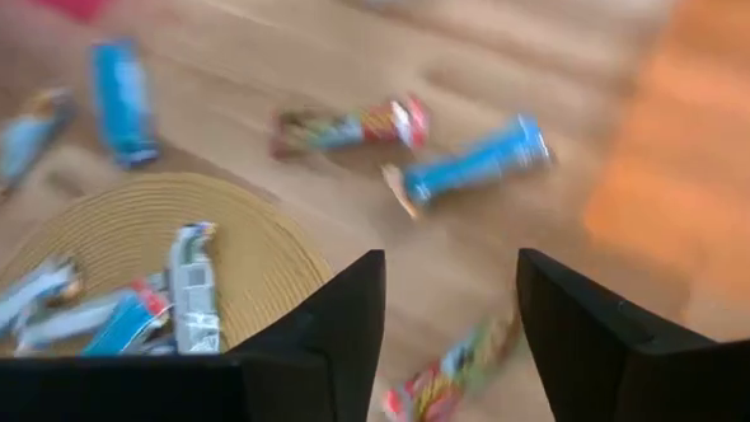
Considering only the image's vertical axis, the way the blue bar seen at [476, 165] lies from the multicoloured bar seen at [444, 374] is up.
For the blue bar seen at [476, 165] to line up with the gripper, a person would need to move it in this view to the left.
